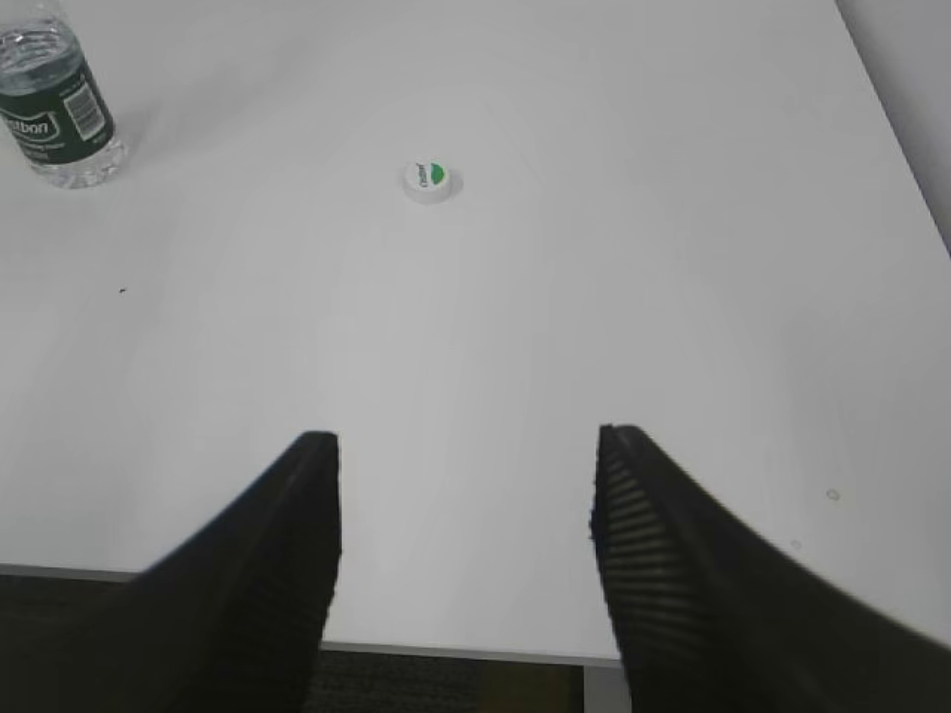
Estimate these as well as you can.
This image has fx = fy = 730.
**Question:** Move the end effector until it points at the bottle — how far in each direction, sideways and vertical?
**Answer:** Left: 235 millimetres, up: 8 millimetres.

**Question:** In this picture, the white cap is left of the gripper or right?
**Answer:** Left.

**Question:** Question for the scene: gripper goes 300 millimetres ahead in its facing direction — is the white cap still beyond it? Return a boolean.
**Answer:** True

